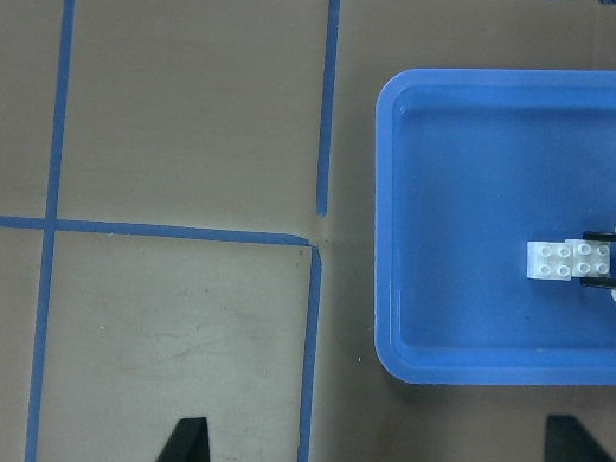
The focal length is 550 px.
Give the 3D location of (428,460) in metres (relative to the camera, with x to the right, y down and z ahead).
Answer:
(0.107, 0.203, 0.484)

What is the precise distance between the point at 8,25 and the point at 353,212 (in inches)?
14.04

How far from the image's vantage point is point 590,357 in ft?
1.551

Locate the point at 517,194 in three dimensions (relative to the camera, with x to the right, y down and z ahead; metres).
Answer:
(0.188, -0.033, 0.485)

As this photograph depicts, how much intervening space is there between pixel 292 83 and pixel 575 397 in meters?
0.379

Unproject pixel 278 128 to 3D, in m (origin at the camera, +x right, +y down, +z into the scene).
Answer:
(-0.026, -0.093, 0.498)

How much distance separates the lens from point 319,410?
49.0 centimetres

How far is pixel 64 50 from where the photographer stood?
50.8 cm

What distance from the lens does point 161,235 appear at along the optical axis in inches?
19.69

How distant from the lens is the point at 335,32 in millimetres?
497

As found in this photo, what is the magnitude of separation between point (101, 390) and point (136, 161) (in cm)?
20.6

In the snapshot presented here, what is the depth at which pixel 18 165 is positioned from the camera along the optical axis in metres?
0.508

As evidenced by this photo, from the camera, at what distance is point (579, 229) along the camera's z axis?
482mm

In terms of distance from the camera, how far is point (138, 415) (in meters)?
0.497

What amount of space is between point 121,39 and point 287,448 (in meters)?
0.397

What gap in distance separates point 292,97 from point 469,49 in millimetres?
168

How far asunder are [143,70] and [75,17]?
0.263 feet

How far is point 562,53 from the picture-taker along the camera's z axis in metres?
0.487
